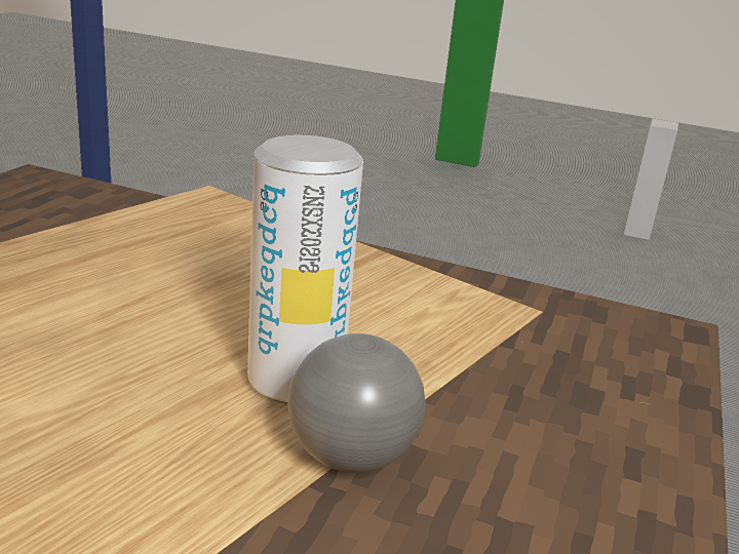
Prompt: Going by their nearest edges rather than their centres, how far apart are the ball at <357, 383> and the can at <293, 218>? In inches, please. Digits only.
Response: 0.5

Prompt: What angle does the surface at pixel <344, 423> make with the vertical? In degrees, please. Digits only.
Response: 14

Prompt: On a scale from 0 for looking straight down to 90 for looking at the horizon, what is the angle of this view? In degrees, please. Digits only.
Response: 65

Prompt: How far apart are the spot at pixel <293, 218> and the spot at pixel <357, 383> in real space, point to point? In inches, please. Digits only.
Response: 3.3

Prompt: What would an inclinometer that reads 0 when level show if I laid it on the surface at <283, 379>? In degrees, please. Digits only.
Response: 90

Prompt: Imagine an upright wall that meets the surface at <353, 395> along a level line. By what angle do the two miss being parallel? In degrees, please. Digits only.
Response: 40

